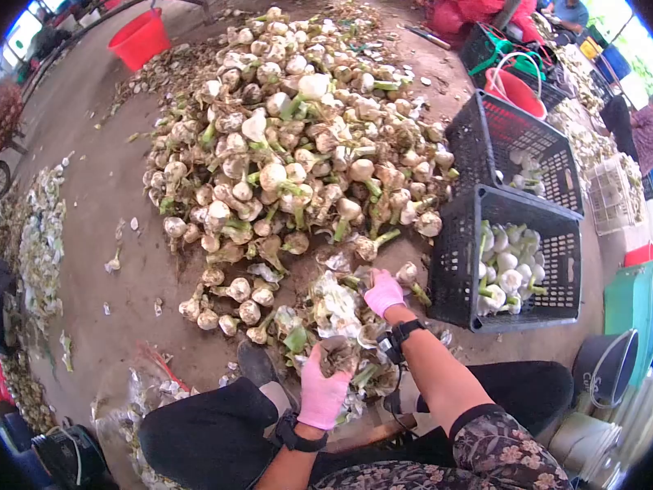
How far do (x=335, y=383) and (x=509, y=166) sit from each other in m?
0.861

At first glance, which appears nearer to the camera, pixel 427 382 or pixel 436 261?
pixel 427 382

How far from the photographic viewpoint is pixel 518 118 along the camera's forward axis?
526 mm

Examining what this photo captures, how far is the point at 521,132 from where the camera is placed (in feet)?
1.870

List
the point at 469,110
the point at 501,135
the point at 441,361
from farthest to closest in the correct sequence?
the point at 501,135
the point at 469,110
the point at 441,361

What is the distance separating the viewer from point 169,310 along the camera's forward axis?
606mm

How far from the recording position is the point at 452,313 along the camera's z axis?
0.485 metres

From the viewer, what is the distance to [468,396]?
24.9 cm

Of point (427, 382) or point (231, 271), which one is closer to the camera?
point (427, 382)

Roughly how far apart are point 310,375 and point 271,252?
0.335 m

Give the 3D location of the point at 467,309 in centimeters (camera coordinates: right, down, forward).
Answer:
(27.5, 12.6, 42.2)

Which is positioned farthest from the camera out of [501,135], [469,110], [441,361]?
[501,135]

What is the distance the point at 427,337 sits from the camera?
0.366 meters

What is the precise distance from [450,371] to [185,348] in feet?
2.112

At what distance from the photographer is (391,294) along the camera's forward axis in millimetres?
467

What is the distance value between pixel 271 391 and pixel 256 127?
0.579 metres

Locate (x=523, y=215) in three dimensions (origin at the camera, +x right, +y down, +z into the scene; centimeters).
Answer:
(52.6, -7.8, 51.4)

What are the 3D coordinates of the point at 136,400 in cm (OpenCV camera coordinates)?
(-62.1, 51.0, 51.8)

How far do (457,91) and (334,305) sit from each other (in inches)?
35.62

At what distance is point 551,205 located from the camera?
447 millimetres

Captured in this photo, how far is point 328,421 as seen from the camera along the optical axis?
0.266 m

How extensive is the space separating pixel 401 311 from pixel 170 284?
0.612m
